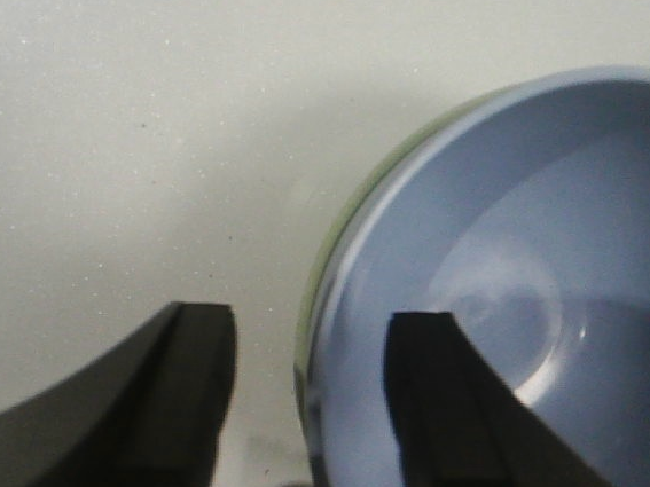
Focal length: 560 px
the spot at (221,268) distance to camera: 18.3 centimetres
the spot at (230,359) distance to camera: 11.4 centimetres
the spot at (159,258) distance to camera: 18.0 centimetres
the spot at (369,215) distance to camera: 11.8 centimetres
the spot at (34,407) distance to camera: 7.7 centimetres
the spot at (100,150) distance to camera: 17.3 centimetres
